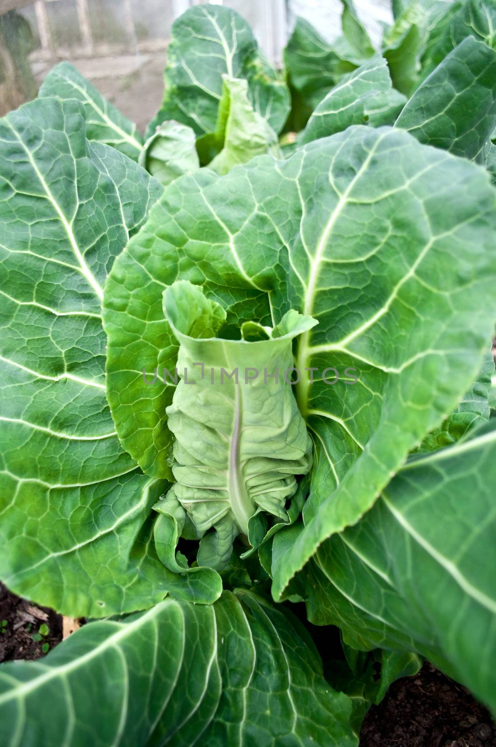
In the real world, the longest dimension of the leafy vegetable located at (232, 422) is about 16 centimeters.
Side to side, the width of the leafy vegetable located at (232, 422) is about 8 centimeters.
The leafy vegetable located at (232, 422) appears at a camera distance of 48 centimeters.
